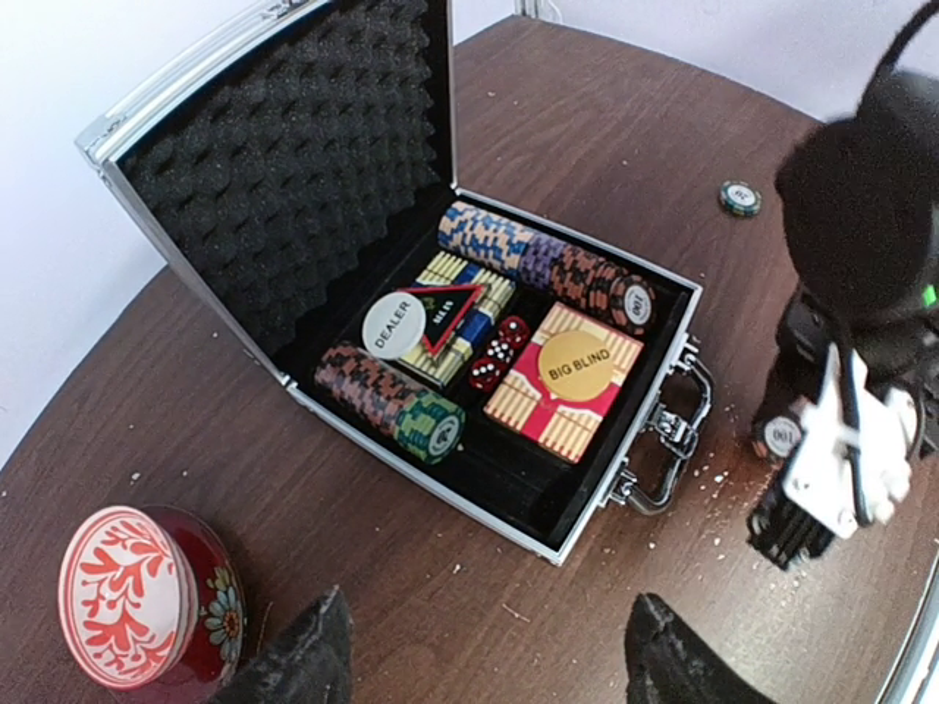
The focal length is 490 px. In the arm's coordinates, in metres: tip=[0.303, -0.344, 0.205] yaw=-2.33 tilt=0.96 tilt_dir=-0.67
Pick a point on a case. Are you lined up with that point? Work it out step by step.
Case: pixel (282, 162)
Spot straight below the gripper: (525, 626)
Offset right in the image ~ -0.107 m
Offset up in the image ~ 0.199 m
Image right, in the arm's axes = (cos(yaw), sin(yaw)) = (cos(-2.33), sin(-2.33)) = (-0.688, -0.725)
Image up, in the arm's axes = (-sin(yaw), cos(yaw)) = (0.725, -0.688)
Move = offset right * image right + offset up * image up = -0.107 * (-0.688, -0.725) + 0.199 * (0.725, -0.688) = (0.218, -0.059) m
New position = tip + move = (0.303, -0.344) + (0.218, -0.059) = (0.521, -0.403) m
Length of the move = sqrt(0.218**2 + (-0.059)**2) = 0.226 m
Lined up (within 0.02 m)? 0.226 >= 0.02, so no
